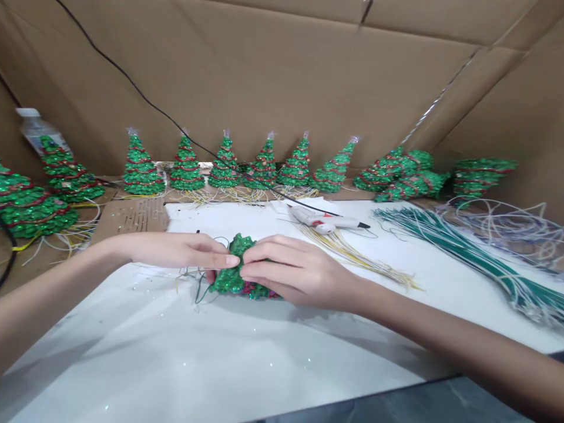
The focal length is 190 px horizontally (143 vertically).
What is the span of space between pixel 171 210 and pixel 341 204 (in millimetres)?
442

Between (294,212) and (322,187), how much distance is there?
0.633ft

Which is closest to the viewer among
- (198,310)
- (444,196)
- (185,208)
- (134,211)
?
(198,310)

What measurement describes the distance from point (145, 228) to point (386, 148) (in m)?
0.799

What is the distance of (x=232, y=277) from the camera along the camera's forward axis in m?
0.196

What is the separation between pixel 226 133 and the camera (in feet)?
1.442

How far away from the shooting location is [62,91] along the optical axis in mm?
284

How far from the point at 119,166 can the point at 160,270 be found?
44.8 cm

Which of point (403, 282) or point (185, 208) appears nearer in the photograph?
point (403, 282)

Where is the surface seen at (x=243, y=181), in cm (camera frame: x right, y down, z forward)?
(-11.7, -12.1, 55.5)

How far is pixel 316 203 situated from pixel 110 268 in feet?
1.526

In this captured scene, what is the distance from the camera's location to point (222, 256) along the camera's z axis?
18.3 cm

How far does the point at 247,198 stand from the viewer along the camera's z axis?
47.2cm

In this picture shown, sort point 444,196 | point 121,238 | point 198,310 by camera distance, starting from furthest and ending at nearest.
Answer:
point 444,196
point 198,310
point 121,238

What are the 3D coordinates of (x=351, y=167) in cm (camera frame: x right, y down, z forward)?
(22.4, -20.2, 72.4)

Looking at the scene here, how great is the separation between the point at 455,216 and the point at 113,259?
2.397 feet

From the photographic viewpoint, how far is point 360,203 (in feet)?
1.918

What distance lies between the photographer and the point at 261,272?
0.164m

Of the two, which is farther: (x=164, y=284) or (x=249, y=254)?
(x=164, y=284)

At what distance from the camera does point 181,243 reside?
0.163 metres

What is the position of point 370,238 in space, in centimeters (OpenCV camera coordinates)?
(17.2, 7.4, 44.4)

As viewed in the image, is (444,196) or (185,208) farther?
(444,196)

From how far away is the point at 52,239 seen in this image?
0.718 ft
